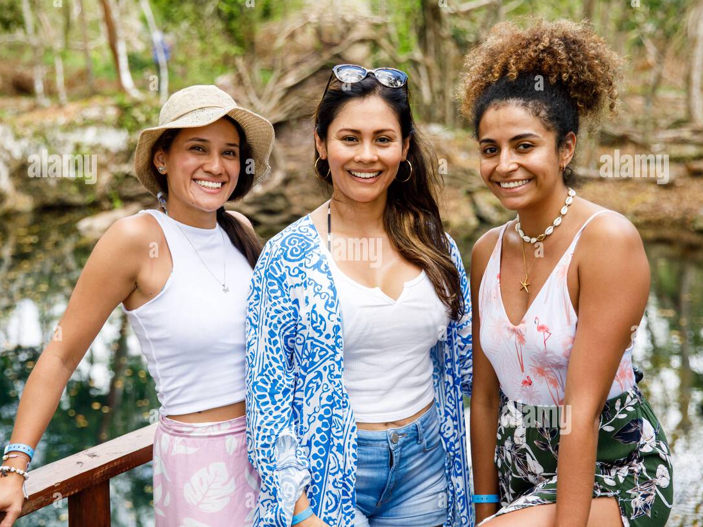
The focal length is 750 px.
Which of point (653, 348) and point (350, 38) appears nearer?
point (653, 348)

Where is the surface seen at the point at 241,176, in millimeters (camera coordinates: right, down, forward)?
(-359, -281, 2431)

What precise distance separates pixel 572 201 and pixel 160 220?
3.83 feet

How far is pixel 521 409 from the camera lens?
2018 millimetres

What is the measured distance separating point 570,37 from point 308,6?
58.9ft

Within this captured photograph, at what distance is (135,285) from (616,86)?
1441mm

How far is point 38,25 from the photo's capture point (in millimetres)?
19130

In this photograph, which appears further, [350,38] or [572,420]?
[350,38]

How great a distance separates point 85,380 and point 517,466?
17.1 feet

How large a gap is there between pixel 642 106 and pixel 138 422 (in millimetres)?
17675

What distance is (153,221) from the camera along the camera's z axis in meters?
2.18

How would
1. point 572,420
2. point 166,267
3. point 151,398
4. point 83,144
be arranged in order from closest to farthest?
point 572,420 → point 166,267 → point 151,398 → point 83,144

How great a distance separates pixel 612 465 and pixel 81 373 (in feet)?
18.5

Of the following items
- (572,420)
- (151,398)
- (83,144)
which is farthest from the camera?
(83,144)

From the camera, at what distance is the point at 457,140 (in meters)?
14.5

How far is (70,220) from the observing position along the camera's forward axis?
1318 centimetres

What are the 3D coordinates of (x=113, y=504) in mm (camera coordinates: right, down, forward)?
(-1487, 1511, 4634)

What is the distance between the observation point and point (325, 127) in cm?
218

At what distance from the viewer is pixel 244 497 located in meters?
2.10

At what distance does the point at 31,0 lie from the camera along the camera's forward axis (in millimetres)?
18499

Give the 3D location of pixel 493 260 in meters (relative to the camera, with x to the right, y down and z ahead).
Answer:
(0.40, -0.01, 2.12)

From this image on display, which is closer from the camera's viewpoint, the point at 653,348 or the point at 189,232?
the point at 189,232

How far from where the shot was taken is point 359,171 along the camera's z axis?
209cm
